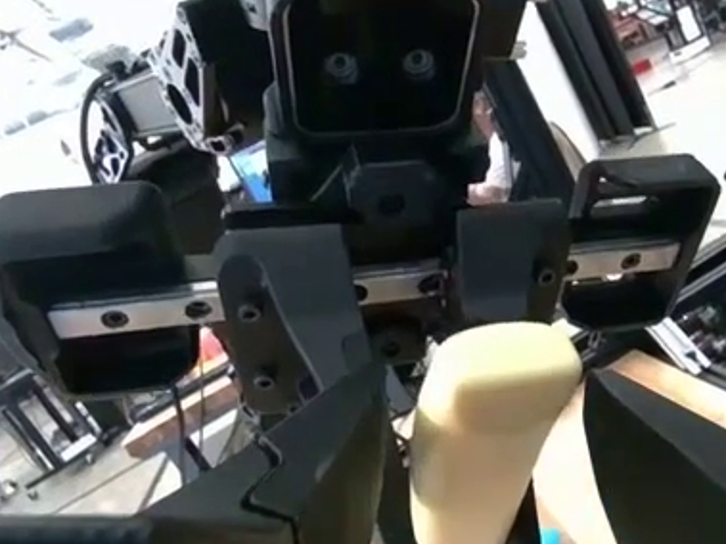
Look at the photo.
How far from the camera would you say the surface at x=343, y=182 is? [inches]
6.6 inches

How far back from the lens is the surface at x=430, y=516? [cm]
9.8 centimetres

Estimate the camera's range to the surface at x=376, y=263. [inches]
6.8 inches

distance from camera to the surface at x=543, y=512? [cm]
53.1 centimetres

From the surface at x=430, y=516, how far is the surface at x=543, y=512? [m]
0.490 metres

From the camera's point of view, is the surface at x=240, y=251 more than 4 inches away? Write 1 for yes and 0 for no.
1

